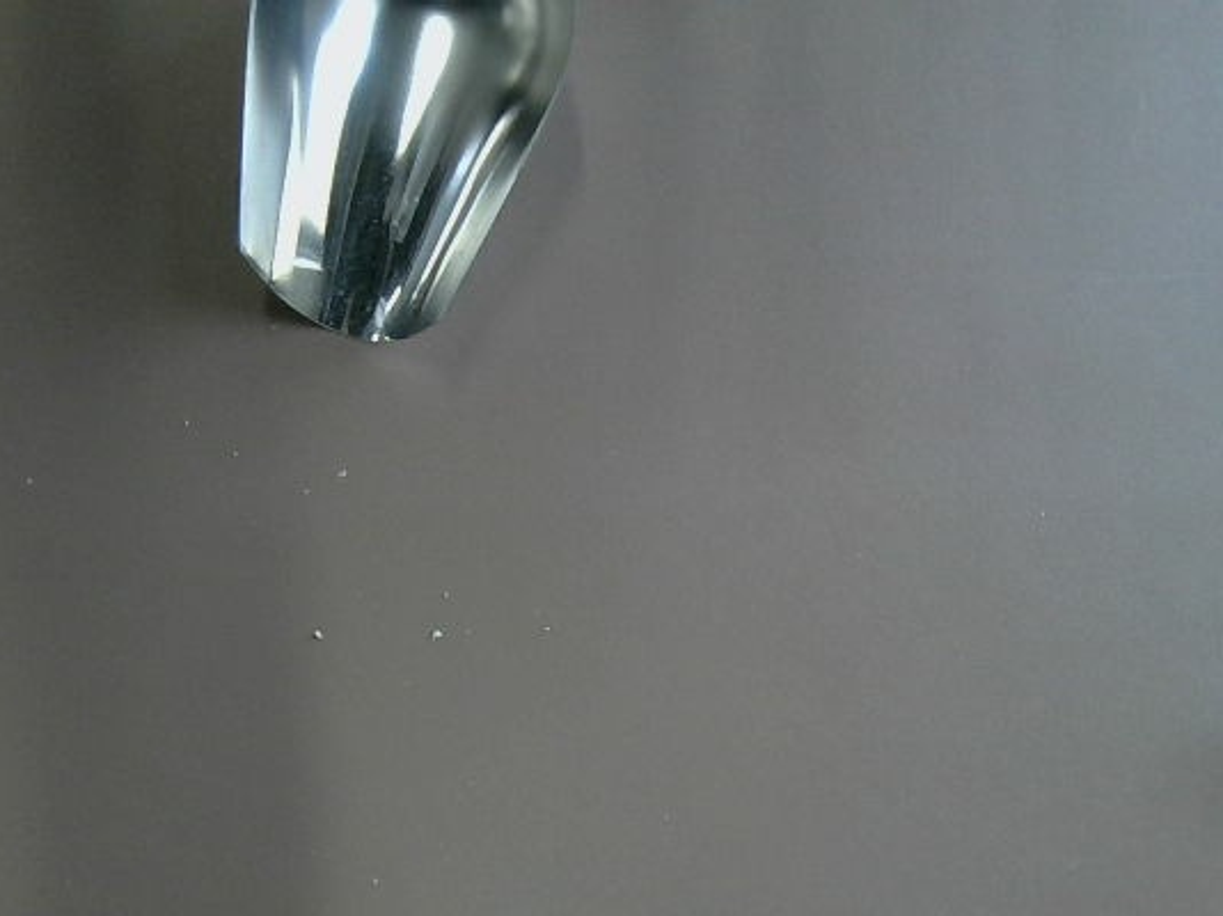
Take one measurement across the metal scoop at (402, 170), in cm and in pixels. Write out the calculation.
Physical size ≈ 8.8 cm
Opposite edges: (241, 170), (521, 170)
Apparent size = 521 - 241 = 280 px
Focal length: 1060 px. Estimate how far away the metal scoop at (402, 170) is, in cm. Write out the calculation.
Depth = focal length × physical size / apparent size = 1060 × 8.8 / 280 = 33.3 cm
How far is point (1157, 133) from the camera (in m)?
0.388
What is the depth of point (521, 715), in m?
0.371
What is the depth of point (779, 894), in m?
0.381
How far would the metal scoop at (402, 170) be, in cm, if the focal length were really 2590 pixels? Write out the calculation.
Depth = focal length × physical size / apparent size = 2590 × 8.8 / 280 = 81.4 cm
